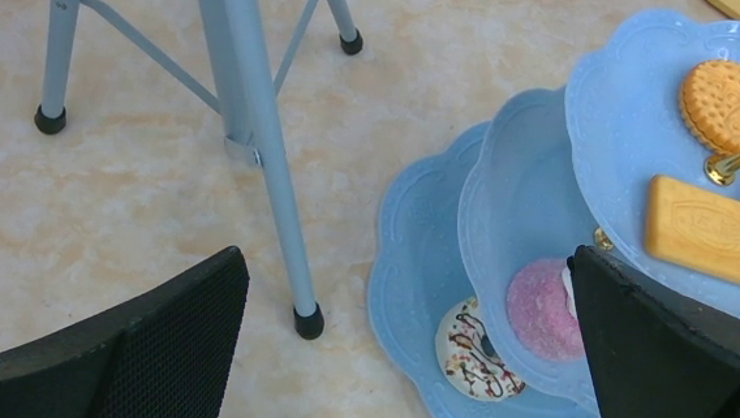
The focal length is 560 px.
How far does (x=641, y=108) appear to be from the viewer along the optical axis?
24.3 cm

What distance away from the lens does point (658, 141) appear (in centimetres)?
23.7

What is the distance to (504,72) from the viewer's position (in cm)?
50.5

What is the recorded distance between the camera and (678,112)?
0.801 feet

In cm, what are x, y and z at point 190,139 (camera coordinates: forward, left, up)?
(44.3, 13.7, 5.4)

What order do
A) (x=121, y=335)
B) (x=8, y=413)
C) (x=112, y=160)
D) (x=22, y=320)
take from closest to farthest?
(x=8, y=413), (x=121, y=335), (x=22, y=320), (x=112, y=160)

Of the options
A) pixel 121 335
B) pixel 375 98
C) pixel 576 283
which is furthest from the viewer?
pixel 375 98

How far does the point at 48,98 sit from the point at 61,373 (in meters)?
0.375

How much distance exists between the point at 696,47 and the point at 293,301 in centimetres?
29.1

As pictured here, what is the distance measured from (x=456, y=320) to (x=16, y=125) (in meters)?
0.353

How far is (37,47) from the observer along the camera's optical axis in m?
0.461

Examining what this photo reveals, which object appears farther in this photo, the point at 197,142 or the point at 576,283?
the point at 197,142

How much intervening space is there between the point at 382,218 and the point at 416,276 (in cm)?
4.9

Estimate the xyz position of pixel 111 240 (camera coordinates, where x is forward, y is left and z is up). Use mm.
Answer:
(405, 179, -21)

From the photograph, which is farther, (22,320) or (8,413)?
(22,320)

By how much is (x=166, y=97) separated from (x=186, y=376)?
15.15 inches

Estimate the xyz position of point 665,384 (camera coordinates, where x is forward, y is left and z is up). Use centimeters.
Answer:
(9.3, -5.0, -3.0)

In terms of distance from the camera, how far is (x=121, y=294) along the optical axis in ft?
1.282

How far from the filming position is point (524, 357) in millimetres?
291

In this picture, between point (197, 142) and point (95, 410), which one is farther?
point (197, 142)

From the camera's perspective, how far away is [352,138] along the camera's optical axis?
45.9 centimetres

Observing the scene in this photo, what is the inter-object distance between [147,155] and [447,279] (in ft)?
0.797

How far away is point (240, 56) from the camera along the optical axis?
0.795 feet
